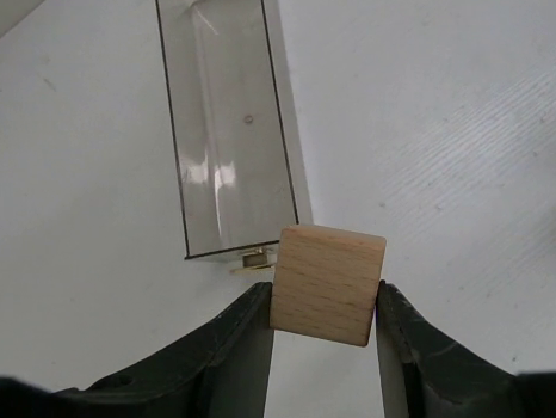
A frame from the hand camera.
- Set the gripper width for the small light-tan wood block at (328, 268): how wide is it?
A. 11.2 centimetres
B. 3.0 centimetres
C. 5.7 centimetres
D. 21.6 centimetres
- B
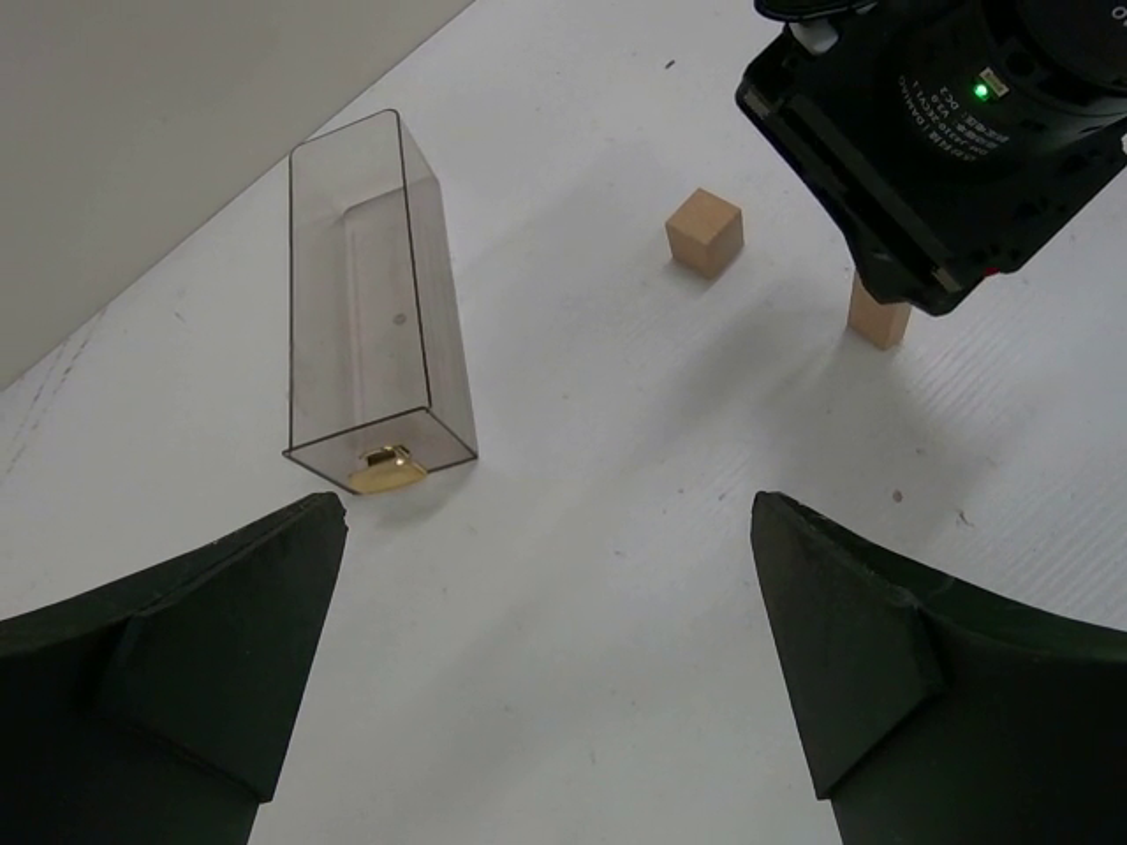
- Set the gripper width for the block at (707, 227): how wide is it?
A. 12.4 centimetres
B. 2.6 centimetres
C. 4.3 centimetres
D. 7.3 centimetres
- C
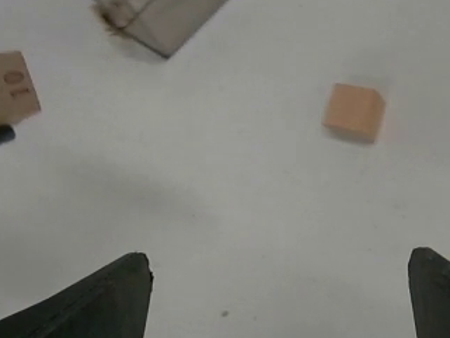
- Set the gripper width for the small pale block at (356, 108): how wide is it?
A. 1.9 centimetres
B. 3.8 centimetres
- B
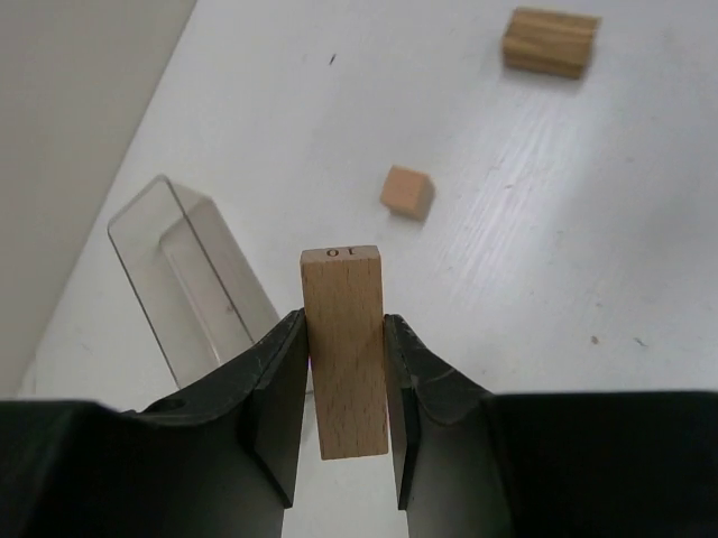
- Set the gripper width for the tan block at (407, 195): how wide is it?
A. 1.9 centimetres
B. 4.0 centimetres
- B
